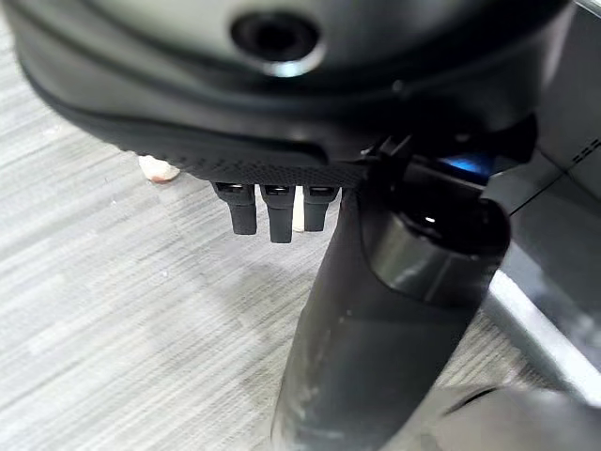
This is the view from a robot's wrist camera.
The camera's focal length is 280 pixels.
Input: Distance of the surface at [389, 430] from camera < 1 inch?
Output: Nope
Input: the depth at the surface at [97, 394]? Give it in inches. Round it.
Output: 20 inches
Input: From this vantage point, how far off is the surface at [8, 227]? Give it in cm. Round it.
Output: 64 centimeters
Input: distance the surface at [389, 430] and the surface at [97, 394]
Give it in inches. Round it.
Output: 26 inches
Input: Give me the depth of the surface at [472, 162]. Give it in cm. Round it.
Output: 6 centimeters
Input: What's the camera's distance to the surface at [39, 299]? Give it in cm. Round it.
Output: 58 centimeters
